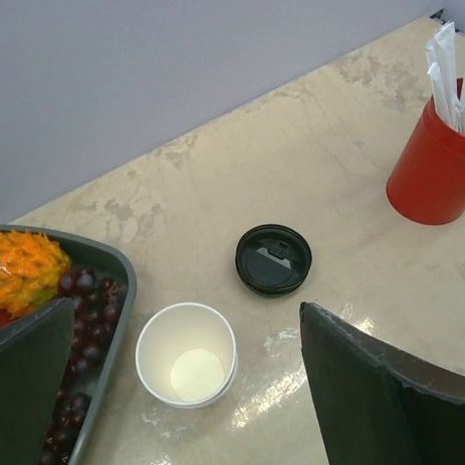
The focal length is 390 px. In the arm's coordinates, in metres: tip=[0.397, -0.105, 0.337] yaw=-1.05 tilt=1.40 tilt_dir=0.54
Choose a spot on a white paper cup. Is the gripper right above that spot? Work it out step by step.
White paper cup: at (185, 351)
Spot straight below the gripper: (227, 423)
Offset right in the image ≈ -0.045 m
Offset up in the image ≈ 0.075 m
Image right, in the arm's axes = (cos(yaw), sin(yaw)) = (cos(-1.05), sin(-1.05)) = (0.498, -0.867)
Image up, in the arm's axes = (-sin(yaw), cos(yaw)) = (0.867, 0.498)
Move = offset right × image right + offset up × image up = -0.045 × (0.498, -0.867) + 0.075 × (0.867, 0.498) = (0.043, 0.076) m
New position = tip + move = (0.397, -0.105) + (0.043, 0.076) = (0.440, -0.029) m
Distance to move = √(0.043² + 0.076²) = 0.087 m
Lined up (within 0.02 m)? 0.087 ≥ 0.02, so no
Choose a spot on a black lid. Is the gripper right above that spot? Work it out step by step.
Black lid: at (272, 253)
Spot straight below the gripper: (227, 423)
Offset right in the image ≈ 0.065 m
Offset up in the image ≈ 0.193 m
Image right, in the arm's axes = (cos(yaw), sin(yaw)) = (cos(-1.05), sin(-1.05)) = (0.498, -0.867)
Image up, in the arm's axes = (-sin(yaw), cos(yaw)) = (0.867, 0.498)
Move = offset right × image right + offset up × image up = 0.065 × (0.498, -0.867) + 0.193 × (0.867, 0.498) = (0.200, 0.040) m
New position = tip + move = (0.397, -0.105) + (0.200, 0.040) = (0.597, -0.065) m
Distance to move = √(0.200² + 0.040²) = 0.204 m
Lined up (within 0.02 m)? 0.204 ≥ 0.02, so no
